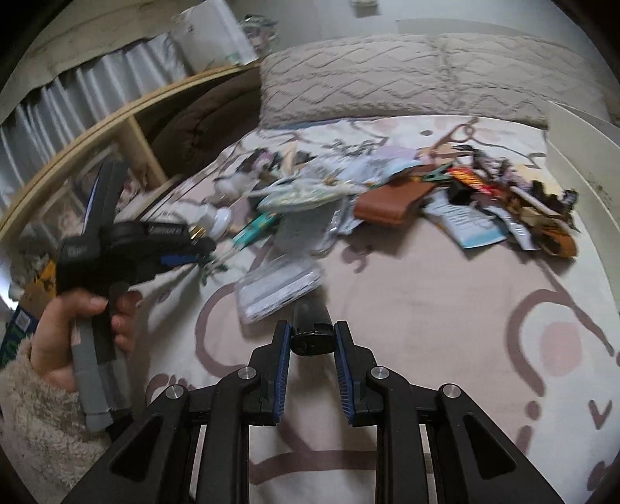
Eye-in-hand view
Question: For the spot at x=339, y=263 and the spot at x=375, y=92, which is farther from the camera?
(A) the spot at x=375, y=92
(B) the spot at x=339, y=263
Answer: A

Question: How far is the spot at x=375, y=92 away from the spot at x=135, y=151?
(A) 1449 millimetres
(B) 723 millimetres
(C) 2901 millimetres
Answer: B

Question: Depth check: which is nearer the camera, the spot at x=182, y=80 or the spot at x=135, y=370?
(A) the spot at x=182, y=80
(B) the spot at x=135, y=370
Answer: B

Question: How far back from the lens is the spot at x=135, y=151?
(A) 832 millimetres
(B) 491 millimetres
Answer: B

